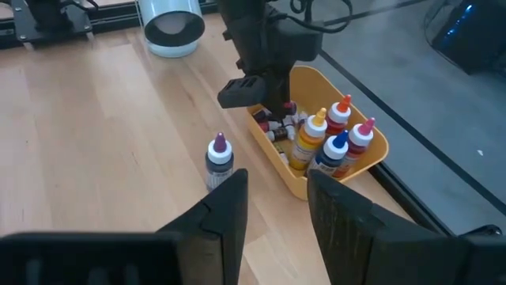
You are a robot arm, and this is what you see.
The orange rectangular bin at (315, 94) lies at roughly 44.7 cm from the camera.
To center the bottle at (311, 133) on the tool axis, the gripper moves 6.6 cm right and 5.3 cm down.
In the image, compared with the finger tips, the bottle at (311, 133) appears higher.
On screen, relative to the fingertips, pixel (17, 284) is lower.
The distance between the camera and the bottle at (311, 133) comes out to 33.7 cm.
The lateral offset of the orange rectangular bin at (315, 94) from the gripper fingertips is 9.7 cm right.
